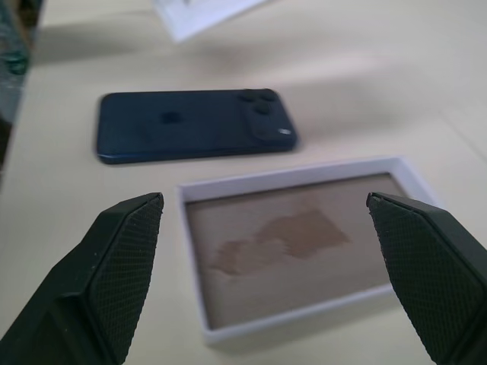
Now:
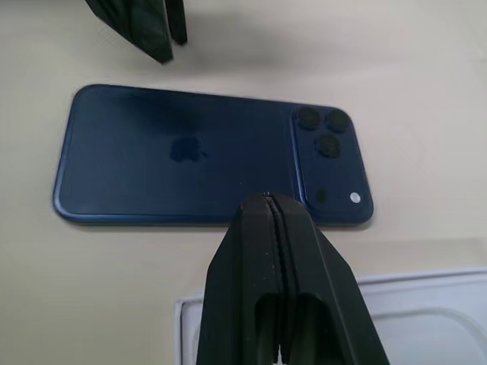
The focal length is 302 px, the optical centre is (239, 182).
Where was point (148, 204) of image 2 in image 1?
[152, 147]
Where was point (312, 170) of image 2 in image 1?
[255, 121]
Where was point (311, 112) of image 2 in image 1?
[251, 92]
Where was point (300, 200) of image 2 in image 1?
[250, 137]
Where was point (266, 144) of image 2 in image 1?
[223, 112]
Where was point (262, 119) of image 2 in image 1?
[219, 100]
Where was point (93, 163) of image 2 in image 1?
[117, 131]
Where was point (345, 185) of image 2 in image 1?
[278, 126]
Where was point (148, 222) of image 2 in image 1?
[154, 156]
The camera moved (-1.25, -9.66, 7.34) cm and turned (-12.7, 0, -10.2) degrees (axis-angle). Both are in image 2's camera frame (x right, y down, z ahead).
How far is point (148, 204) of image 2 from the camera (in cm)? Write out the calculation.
In image 1: (152, 147)
Lens distortion: small
Corrected for the turn = (152, 147) rotated by (12.7, 0, 10.2) degrees = (161, 60)
Parallax in y = 60 − 204 = -144 px
Pixels from centre = 60 − 182 = -122 px
Depth = (focal length × move down − pixels from centre × move ahead) ÷ parallax = (302 × (-9.66) − (-122) × 7.34) ÷ (-144) = (-2917.32 − (-895.48)) ÷ (-144) = -2021.84 ÷ (-144) = 14.0 cm
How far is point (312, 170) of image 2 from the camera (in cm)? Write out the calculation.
In image 1: (255, 121)
Lens distortion: small
Corrected for the turn = (255, 121) rotated by (12.7, 0, 10.2) degrees = (274, 51)
Parallax in y = 51 − 170 = -119 px
Pixels from centre = 51 − 182 = -131 px
Depth = (focal length × move down − pixels from centre × move ahead) ÷ parallax = (302 × (-9.66) − (-131) × 7.34) ÷ (-119) = (-2917.32 − (-961.54)) ÷ (-119) = -1955.78 ÷ (-119) = 16.4 cm
